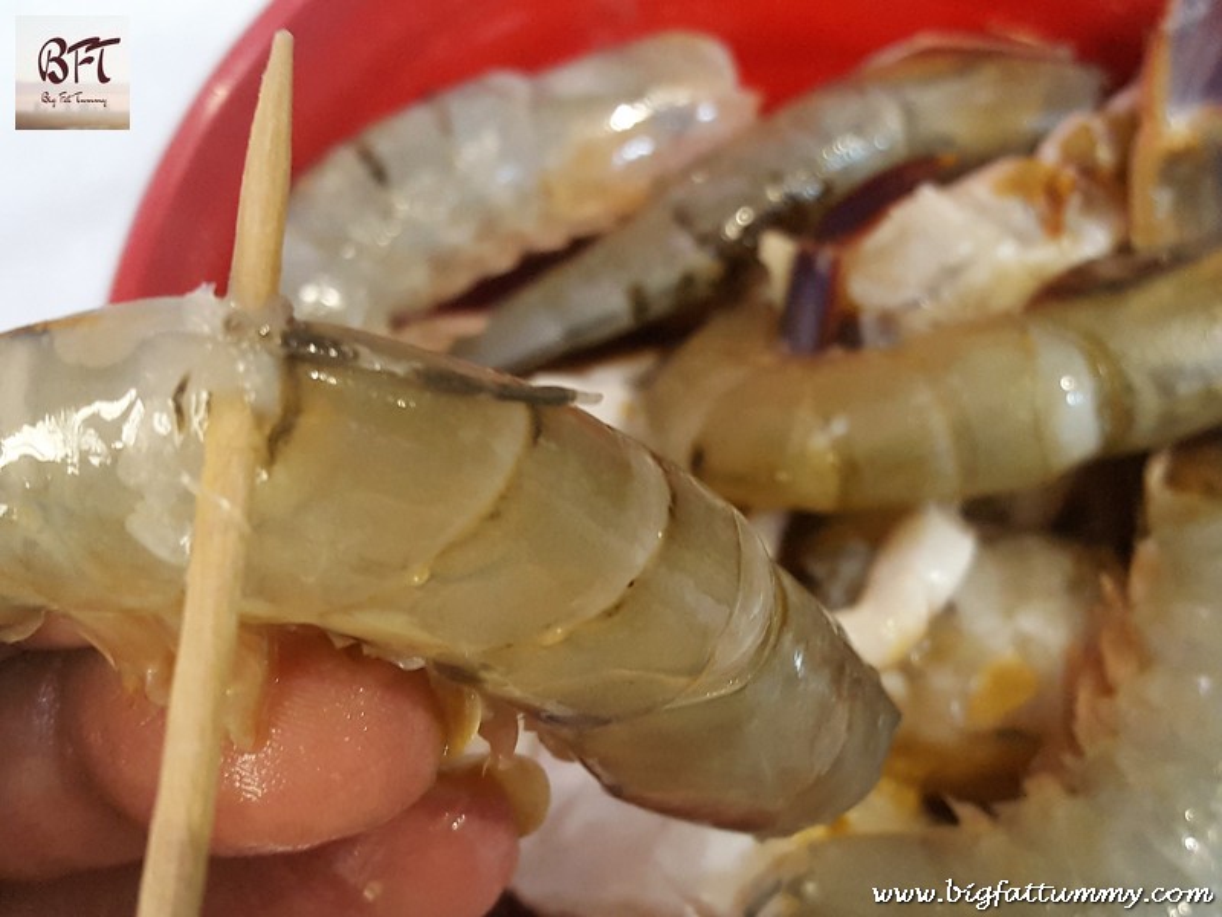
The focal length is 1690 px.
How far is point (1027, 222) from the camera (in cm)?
20.8
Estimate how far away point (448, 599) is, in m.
0.123
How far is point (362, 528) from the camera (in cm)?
12.0
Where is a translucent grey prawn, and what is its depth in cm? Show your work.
Position in the image: (785, 187)
Opposite edges: (455, 352), (1056, 54)
Size in pixels = sqrt((1056 - 455)^2 + (352 - 54)^2) = 671 px
Real size ≈ 8.5 cm
Depth = focal length * real size / size in pixels = 1690 * 8.5 / 671 = 21.4 cm
